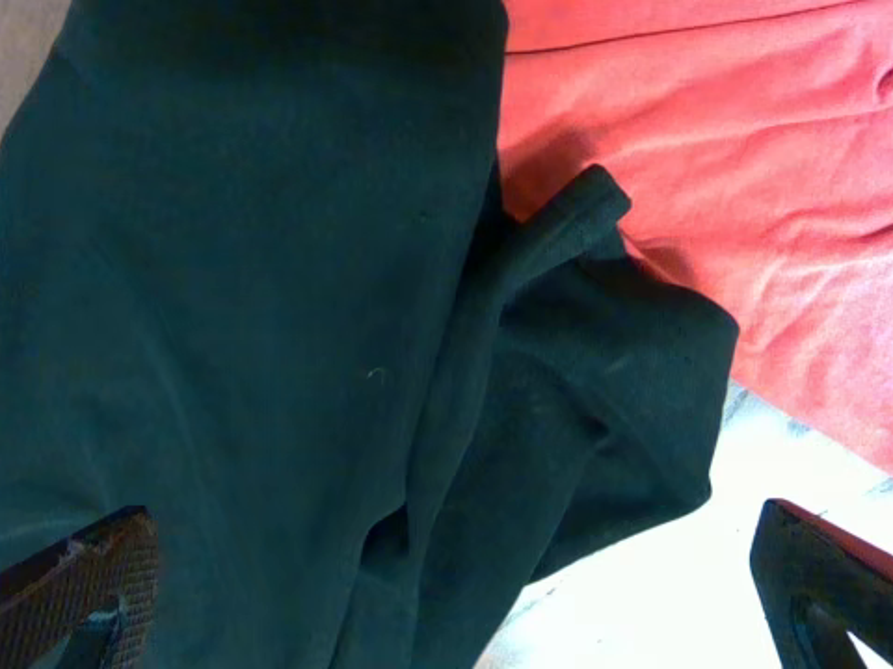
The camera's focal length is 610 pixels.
Input: Robot: what's my move to the red garment at x=817, y=136 in my own frame, on all axes?
Output: 0.123 m to the right, 0.047 m up, 0.140 m forward
Input: What's the horizontal offset of the black fabric at x=479, y=400 from the tool tip in this view?
Output: 0.010 m to the right
Input: How far is the black fabric at x=479, y=400 from me, looking through this camera?
Output: 0.219 m
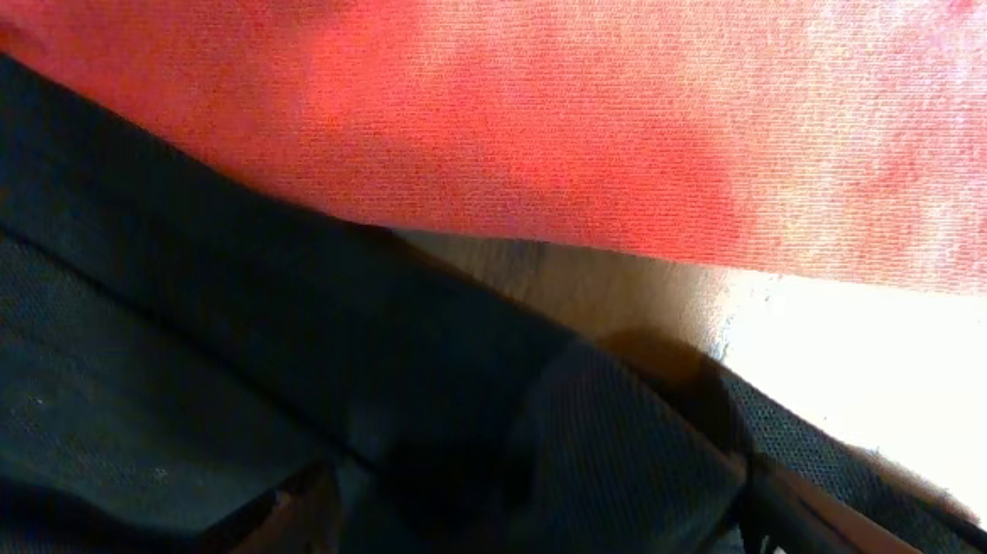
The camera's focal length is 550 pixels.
Input: Robot: what's my move to the black fabric at x=239, y=343 in my own frame, on all axes?
Output: 0.052 m to the left, 0.024 m up, 0.012 m forward
